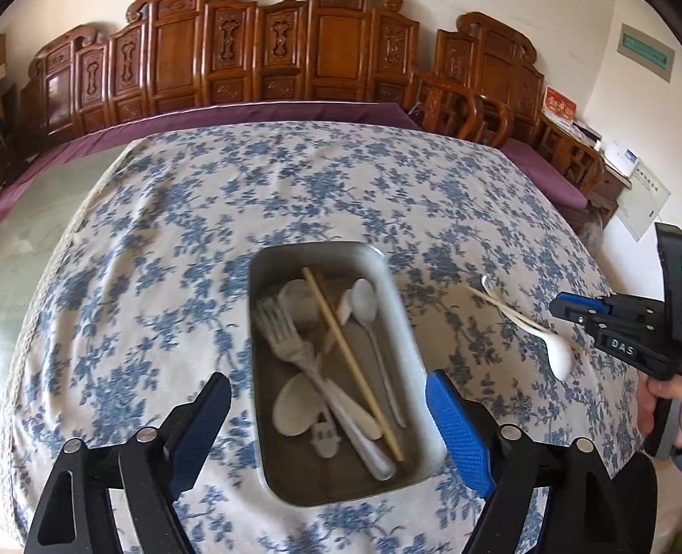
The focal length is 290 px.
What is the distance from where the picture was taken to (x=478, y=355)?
0.881ft

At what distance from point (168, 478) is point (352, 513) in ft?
0.567

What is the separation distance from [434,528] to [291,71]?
4.533 ft

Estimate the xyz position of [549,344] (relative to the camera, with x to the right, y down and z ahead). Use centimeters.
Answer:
(24.4, 7.3, 26.7)

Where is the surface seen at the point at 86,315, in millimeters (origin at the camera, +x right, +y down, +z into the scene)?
(-282, 36, 228)

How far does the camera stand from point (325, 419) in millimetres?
199

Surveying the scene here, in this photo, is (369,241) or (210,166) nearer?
(369,241)

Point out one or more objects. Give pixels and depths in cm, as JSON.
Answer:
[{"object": "loose chopstick", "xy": [495, 303], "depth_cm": 31.1}, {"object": "white spoon", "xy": [558, 350], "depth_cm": 25.8}, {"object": "floral-clothed table", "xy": [165, 213], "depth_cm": 34.6}, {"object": "metal tray", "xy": [412, 350], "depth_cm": 20.8}]

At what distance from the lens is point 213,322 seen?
25.4 cm

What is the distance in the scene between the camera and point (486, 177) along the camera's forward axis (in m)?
0.550

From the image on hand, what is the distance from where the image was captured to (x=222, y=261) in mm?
303

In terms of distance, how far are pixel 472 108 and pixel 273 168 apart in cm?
65.0

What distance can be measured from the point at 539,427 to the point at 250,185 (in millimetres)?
485

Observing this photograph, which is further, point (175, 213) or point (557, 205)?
point (557, 205)

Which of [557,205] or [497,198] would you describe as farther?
[557,205]

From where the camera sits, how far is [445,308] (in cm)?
30.2

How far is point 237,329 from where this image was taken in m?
0.253

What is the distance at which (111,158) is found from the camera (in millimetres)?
456
